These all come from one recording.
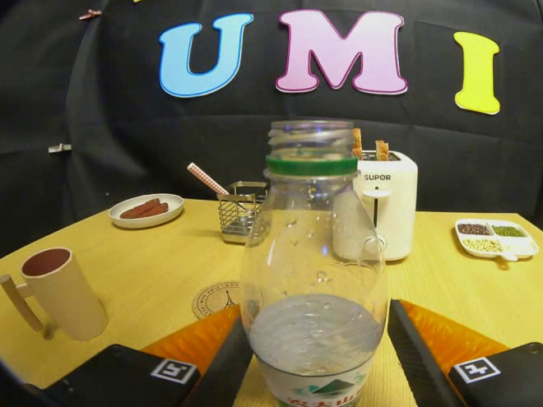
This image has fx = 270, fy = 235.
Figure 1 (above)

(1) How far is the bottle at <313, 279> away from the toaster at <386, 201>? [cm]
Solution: Approximately 28.7 centimetres.
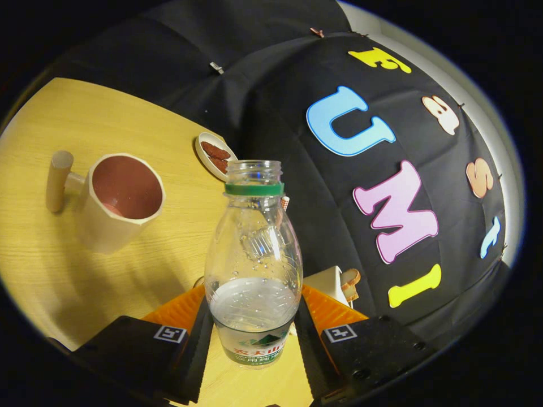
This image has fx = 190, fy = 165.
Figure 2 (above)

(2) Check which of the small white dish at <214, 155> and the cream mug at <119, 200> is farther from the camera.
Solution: The small white dish.
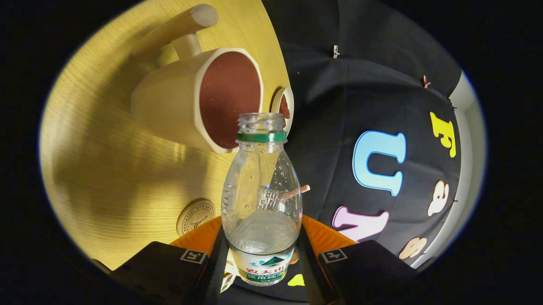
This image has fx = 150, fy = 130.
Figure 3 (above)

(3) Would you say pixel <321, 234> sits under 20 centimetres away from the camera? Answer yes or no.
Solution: Yes.
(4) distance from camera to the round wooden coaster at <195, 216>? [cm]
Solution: Approximately 21.5 centimetres.
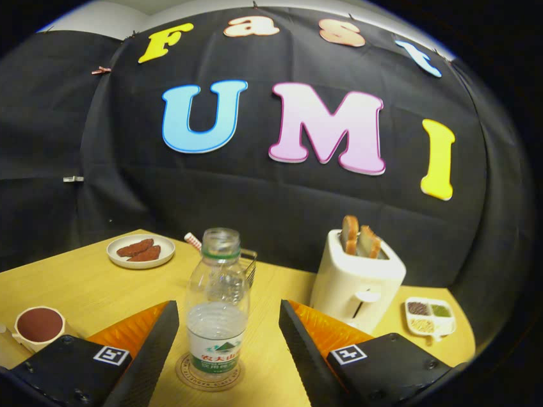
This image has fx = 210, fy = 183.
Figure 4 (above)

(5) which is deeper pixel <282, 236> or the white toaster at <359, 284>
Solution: Pixel <282, 236>.
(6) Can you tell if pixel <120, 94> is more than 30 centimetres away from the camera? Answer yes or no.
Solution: Yes.
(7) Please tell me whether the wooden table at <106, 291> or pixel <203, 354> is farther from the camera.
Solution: The wooden table at <106, 291>.
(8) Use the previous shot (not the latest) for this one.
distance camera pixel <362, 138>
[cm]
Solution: Approximately 62.3 centimetres.
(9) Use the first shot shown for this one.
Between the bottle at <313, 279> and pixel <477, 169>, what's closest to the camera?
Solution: The bottle at <313, 279>.
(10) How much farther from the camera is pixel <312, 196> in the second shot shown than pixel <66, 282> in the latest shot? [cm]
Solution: 40.8 centimetres.
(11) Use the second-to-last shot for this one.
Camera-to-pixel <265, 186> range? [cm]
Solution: Approximately 9.3 centimetres.
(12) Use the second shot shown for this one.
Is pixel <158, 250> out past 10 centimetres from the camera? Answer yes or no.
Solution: Yes.
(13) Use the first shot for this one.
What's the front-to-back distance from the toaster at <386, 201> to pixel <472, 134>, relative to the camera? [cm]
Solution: Approximately 22.5 centimetres.
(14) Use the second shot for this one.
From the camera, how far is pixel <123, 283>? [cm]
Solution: Approximately 16.3 centimetres.
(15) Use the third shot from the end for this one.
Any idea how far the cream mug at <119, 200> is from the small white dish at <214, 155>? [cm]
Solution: Approximately 42.9 centimetres.
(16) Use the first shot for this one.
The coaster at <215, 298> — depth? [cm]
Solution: Approximately 31.8 centimetres.
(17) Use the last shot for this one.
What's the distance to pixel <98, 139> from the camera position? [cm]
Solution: Approximately 72.5 centimetres.
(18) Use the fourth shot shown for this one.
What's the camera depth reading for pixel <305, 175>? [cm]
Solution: Approximately 59.7 centimetres.
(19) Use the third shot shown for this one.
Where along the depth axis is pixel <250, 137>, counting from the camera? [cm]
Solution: Approximately 9.3 centimetres.
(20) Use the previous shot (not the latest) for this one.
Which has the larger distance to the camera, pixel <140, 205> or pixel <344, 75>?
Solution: Pixel <344, 75>.
